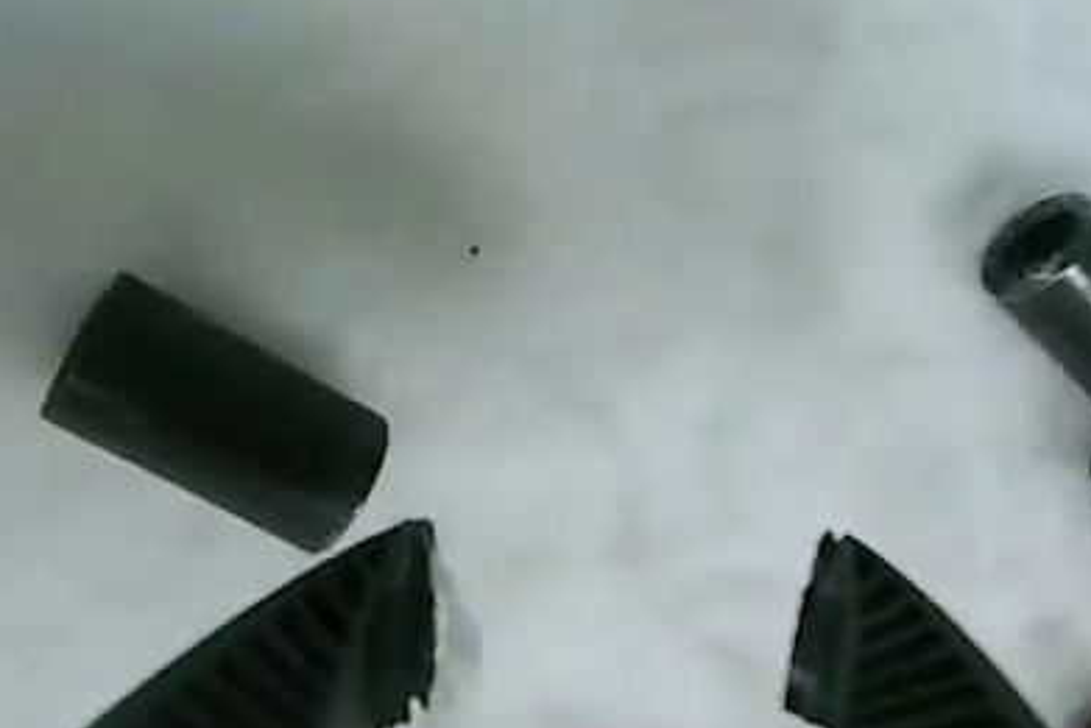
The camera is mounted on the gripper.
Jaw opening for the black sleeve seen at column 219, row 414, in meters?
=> Something like 0.017 m.
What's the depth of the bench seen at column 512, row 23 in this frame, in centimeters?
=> Depth: 14.6 cm.
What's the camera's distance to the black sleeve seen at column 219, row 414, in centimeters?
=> It's roughly 12.7 cm from the lens.
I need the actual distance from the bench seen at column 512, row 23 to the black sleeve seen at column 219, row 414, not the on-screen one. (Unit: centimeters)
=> Approximately 5.7 cm.
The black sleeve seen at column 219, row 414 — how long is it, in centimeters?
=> About 3.3 cm, I think.
